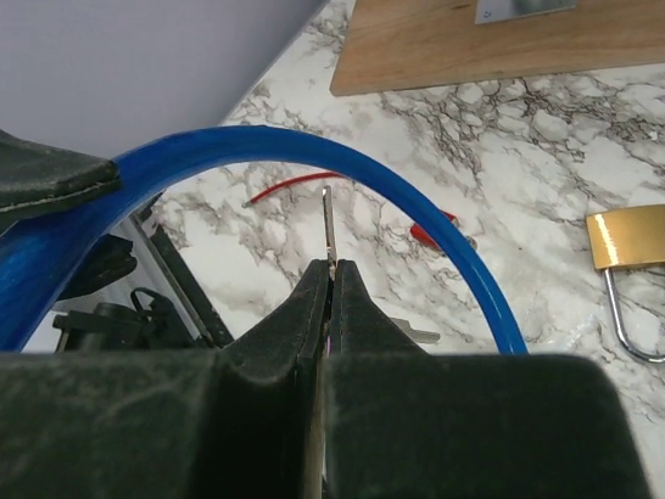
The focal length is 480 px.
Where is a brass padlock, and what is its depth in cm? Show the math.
Position in the image: (635, 236)
Edges: (627, 208), (657, 361)
Size in pixels = √((657 - 627)² + (361 - 208)²) = 156 px
Actual size ≈ 11.2 cm
Distance from the camera = focal length · actual size / size in pixels = 480 · 11.2 / 156 = 34.5 cm
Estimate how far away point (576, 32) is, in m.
0.450
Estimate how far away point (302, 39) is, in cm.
66.6
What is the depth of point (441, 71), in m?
0.510
